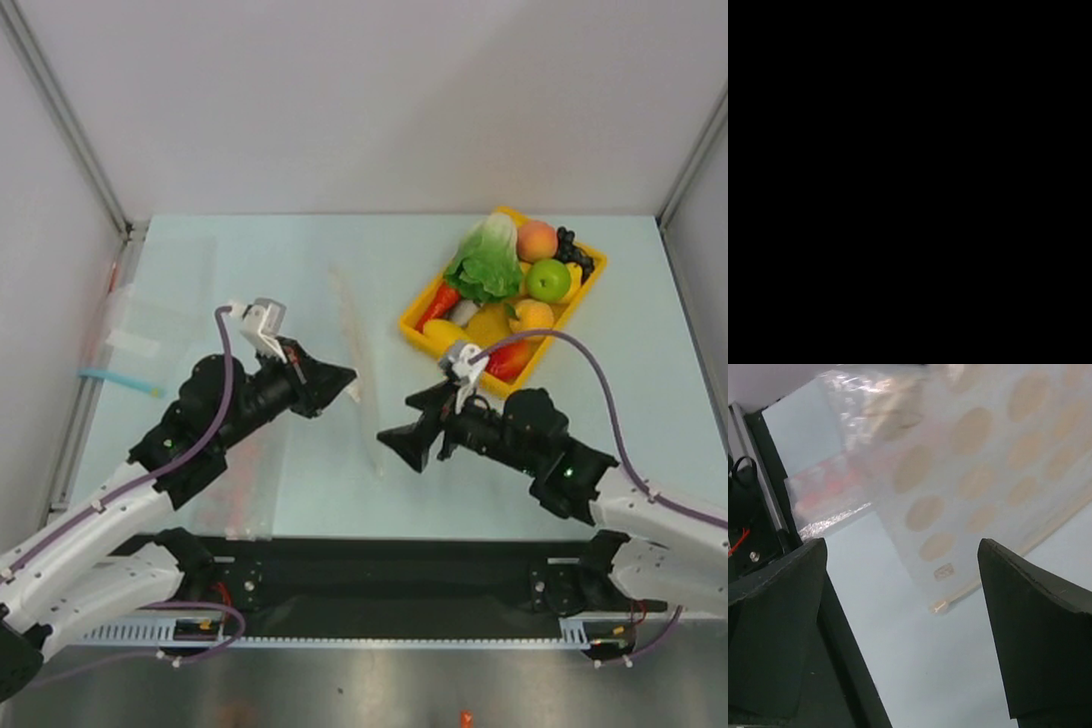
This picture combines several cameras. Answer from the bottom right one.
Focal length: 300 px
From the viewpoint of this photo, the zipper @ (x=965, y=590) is 35.3 centimetres away.
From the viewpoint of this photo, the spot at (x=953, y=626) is 33.5 centimetres away.
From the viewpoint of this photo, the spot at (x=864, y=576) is 39.3 centimetres away.
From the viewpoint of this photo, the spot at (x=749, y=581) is 9.8 centimetres away.
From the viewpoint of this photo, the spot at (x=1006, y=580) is 11.3 centimetres away.
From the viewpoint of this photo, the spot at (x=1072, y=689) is 7.2 centimetres away.
